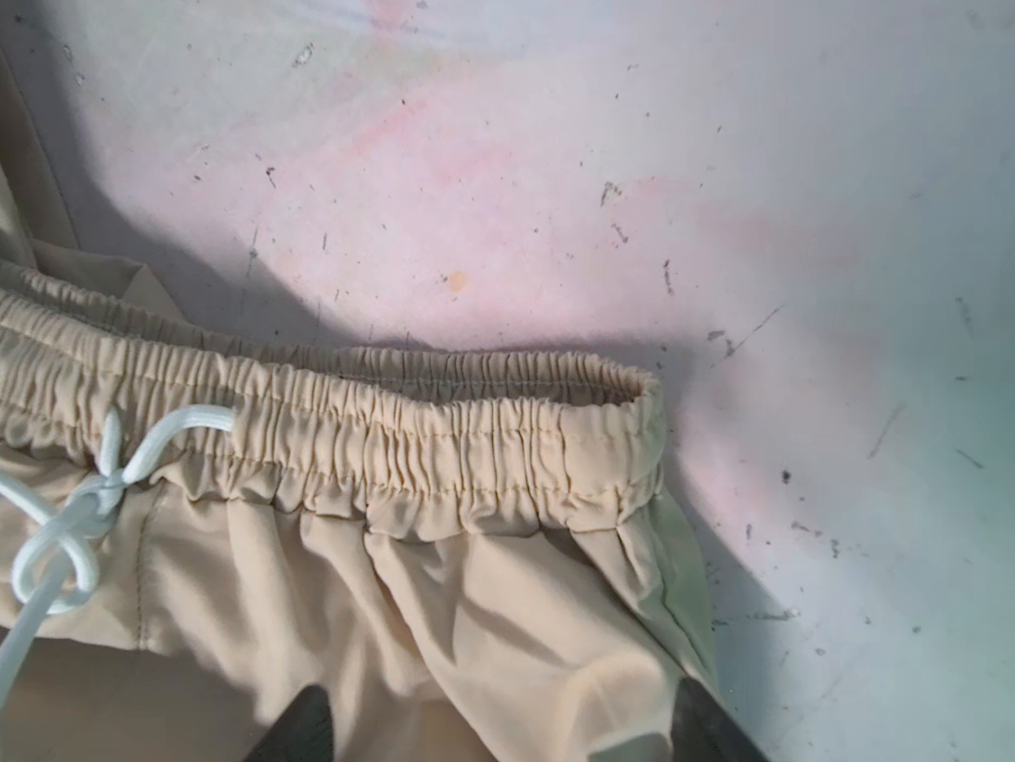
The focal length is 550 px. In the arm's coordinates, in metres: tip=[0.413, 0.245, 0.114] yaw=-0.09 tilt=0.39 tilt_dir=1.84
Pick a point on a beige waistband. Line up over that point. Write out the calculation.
Beige waistband: at (442, 444)
Going straight down, the gripper lands at: (516, 554)
Offset right in the picture ≈ -0.023 m
Offset up in the picture ≈ 0.029 m
Picture right, in the arm's axes = (cos(yaw), sin(yaw)) = (cos(-0.09), sin(-0.09)) = (0.996, -0.090)
Picture up, in the arm's axes = (-sin(yaw), cos(yaw)) = (0.090, 0.996)
Move = offset right × picture right + offset up × picture up = -0.023 × (0.996, -0.090) + 0.029 × (0.090, 0.996) = (-0.020, 0.031) m
Target = tip + move = (0.413, 0.245) + (-0.020, 0.031) = (0.393, 0.276) m
Distance to move = √((-0.020)² + 0.031²) = 0.037 m
Lined up before moving (within 0.02 m)? 0.037 ≥ 0.02, so no
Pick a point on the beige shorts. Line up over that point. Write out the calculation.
Beige shorts: at (426, 543)
Going straight down, the gripper lands at: (516, 554)
Offset right in the picture ≈ -0.028 m
Offset up in the picture ≈ -0.001 m
Picture right, in the arm's axes = (cos(yaw), sin(yaw)) = (cos(-0.09), sin(-0.09)) = (0.996, -0.090)
Picture up, in the arm's axes = (-sin(yaw), cos(yaw)) = (0.090, 0.996)
Move = offset right × picture right + offset up × picture up = -0.028 × (0.996, -0.090) + (-0.001) × (0.090, 0.996) = (-0.028, 0.002) m
Target = tip + move = (0.413, 0.245) + (-0.028, 0.002) = (0.385, 0.247) m
Distance to move = √((-0.028)² + 0.002²) = 0.028 m
Lined up before moving (within 0.02 m)? 0.028 ≥ 0.02, so no
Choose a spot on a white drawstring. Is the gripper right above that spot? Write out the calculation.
White drawstring: at (84, 519)
Going straight down, the gripper lands at: (516, 554)
Offset right in the picture ≈ -0.126 m
Offset up in the picture ≈ 0.009 m
Picture right, in the arm's axes = (cos(yaw), sin(yaw)) = (cos(-0.09), sin(-0.09)) = (0.996, -0.090)
Picture up, in the arm's axes = (-sin(yaw), cos(yaw)) = (0.090, 0.996)
Move = offset right × picture right + offset up × picture up = -0.126 × (0.996, -0.090) + 0.009 × (0.090, 0.996) = (-0.125, 0.020) m
Target = tip + move = (0.413, 0.245) + (-0.125, 0.020) = (0.288, 0.265) m
Distance to move = √((-0.125)² + 0.020²) = 0.127 m
Lined up (within 0.02 m)? 0.127 ≥ 0.02, so no
